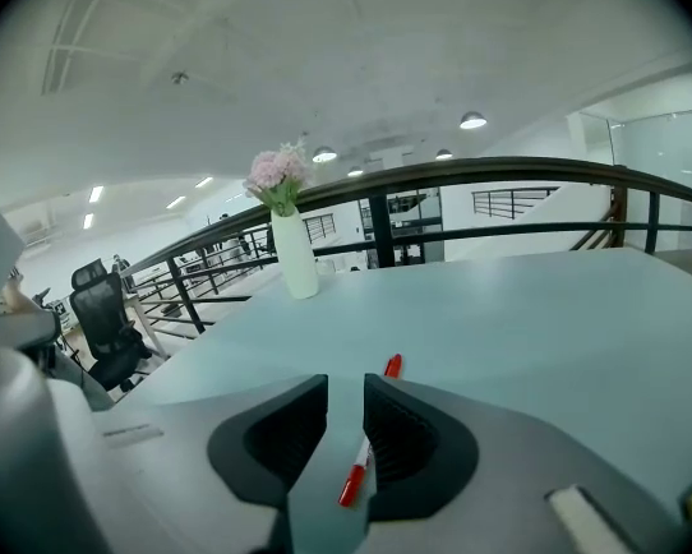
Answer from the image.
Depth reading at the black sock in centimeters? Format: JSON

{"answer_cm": null}

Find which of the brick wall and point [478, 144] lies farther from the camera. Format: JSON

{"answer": null}

Estimate how far from the lens point [406, 338] is. Report lengths in centimeters. Format: JSON

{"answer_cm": 23.6}

At which pixel can you see a pen, and how far away, in centimeters? Format: JSON

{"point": [360, 458], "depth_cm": 11.0}

